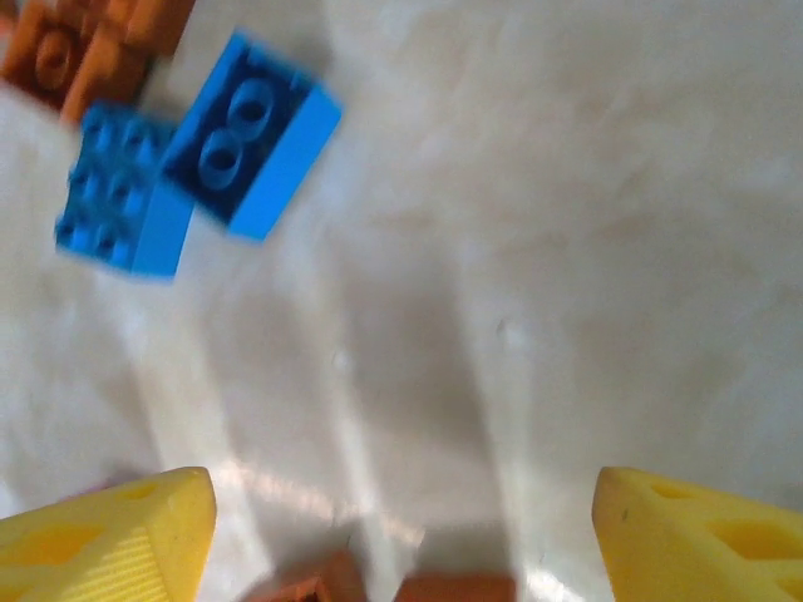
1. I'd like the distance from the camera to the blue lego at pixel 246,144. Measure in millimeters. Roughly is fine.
138 millimeters
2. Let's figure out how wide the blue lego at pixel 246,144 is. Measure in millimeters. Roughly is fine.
36 millimeters
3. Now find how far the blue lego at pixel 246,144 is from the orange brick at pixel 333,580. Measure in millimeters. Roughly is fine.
123 millimeters
